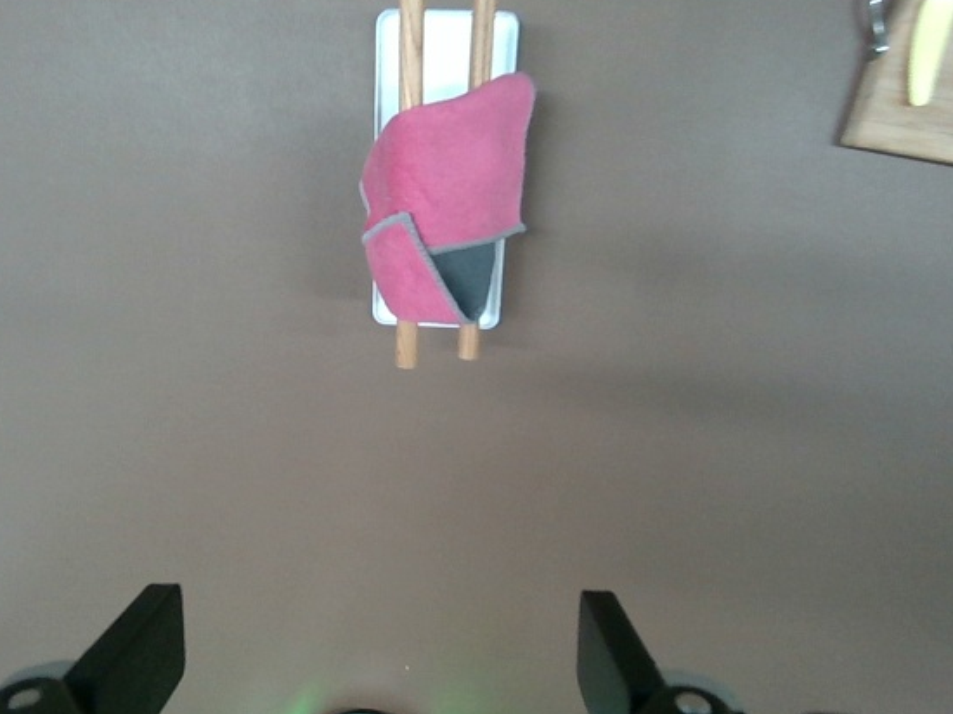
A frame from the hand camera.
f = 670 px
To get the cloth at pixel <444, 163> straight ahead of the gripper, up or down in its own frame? up
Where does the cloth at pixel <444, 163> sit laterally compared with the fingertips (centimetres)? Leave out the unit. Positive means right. 2.2
